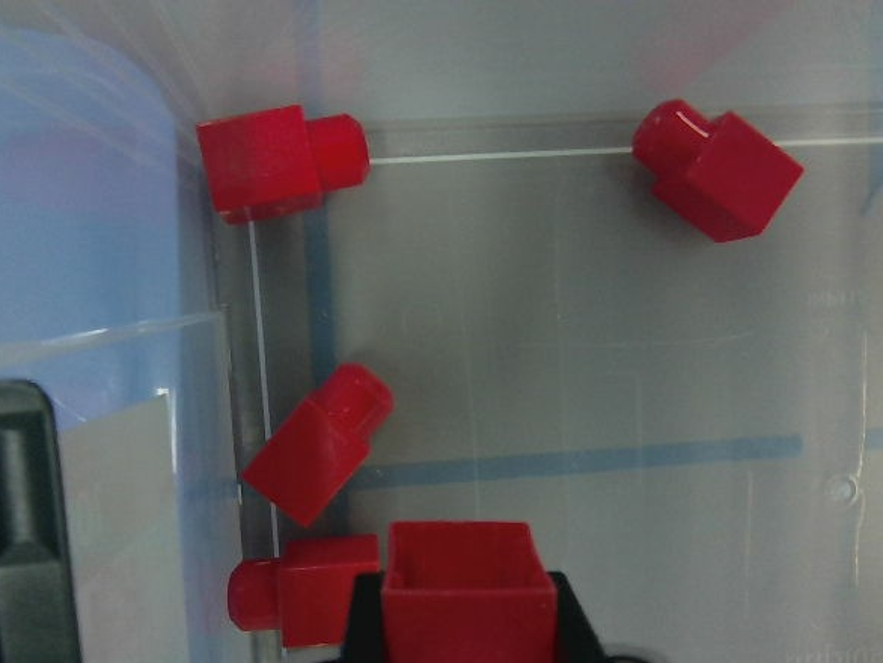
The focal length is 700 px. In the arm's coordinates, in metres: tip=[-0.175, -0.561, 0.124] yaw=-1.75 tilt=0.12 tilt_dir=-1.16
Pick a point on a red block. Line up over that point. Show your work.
Red block: pixel (461, 601)
Where the gripper would land: (459, 614)
Offset right in the image ≈ -0.003 m
Offset up in the image ≈ 0.014 m
Image right, in the arm's axes = (cos(yaw), sin(yaw)) = (cos(-1.75), sin(-1.75)) = (-0.178, -0.984)
Image up, in the arm's axes = (-sin(yaw), cos(yaw)) = (0.984, -0.178)
Move = offset right × image right + offset up × image up = -0.003 × (-0.178, -0.984) + 0.014 × (0.984, -0.178) = (0.014, 0.000) m
New position = tip + move = (-0.175, -0.561) + (0.014, 0.000) = (-0.161, -0.561) m
Length of the move = √(0.014² + 0.000²) = 0.014 m
Lined up to begin with (within 0.02 m)? 0.014 < 0.02, so yes
